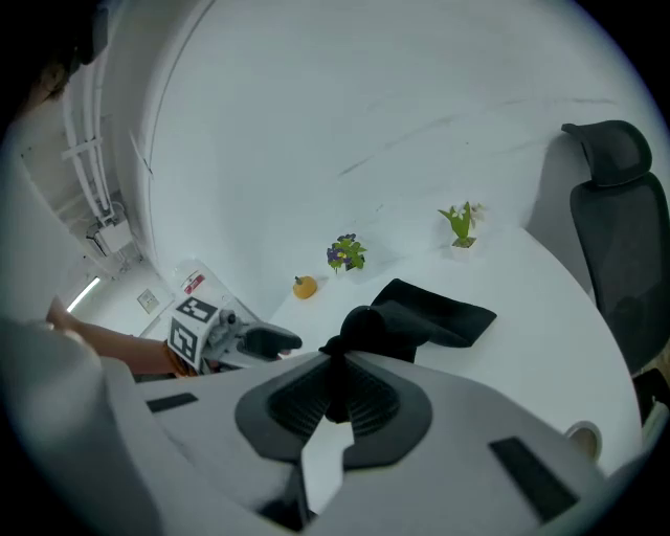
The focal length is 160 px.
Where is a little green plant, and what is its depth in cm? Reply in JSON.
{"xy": [345, 251], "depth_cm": 43.4}
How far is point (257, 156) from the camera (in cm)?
43.2
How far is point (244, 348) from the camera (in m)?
0.208
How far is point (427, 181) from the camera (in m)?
0.332
